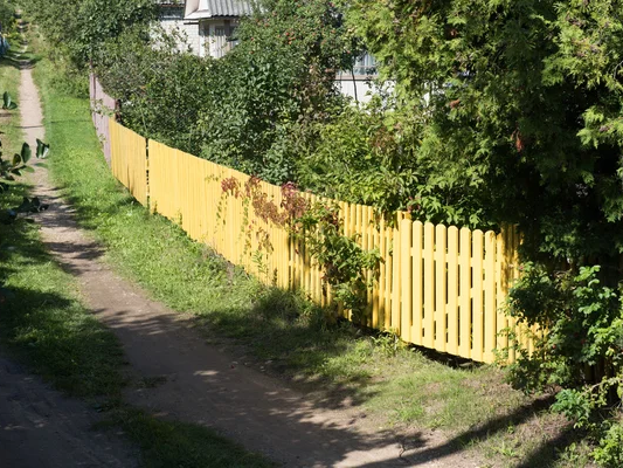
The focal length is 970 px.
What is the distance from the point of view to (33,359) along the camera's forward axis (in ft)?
34.6

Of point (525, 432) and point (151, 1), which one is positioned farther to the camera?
point (151, 1)

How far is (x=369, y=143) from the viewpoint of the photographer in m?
10.8

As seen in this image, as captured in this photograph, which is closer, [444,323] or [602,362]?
[602,362]

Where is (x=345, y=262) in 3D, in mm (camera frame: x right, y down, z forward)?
(378, 320, 10848)

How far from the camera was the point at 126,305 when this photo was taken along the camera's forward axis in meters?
12.9

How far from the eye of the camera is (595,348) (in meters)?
7.45

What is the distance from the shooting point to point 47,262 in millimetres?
15006

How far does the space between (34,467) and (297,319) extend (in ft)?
14.3

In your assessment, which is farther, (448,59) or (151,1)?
(151,1)

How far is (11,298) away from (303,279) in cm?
382

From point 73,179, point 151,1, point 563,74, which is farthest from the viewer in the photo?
point 151,1

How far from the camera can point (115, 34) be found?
29468 mm

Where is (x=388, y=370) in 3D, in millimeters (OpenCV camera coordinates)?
(788, 1391, 9921)

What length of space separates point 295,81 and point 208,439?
820cm

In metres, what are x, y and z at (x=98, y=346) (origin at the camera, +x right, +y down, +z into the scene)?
(-2.41, 1.28, 11.05)

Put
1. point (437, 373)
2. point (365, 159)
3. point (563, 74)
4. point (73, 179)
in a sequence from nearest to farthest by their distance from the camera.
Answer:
point (563, 74) < point (437, 373) < point (365, 159) < point (73, 179)

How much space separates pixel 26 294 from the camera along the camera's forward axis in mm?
12908

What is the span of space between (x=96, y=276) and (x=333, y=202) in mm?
4856

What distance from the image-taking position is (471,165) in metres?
8.30

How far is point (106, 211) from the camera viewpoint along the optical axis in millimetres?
18833

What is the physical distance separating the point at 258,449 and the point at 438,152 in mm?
2993

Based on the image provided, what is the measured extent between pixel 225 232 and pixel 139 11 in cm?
1735
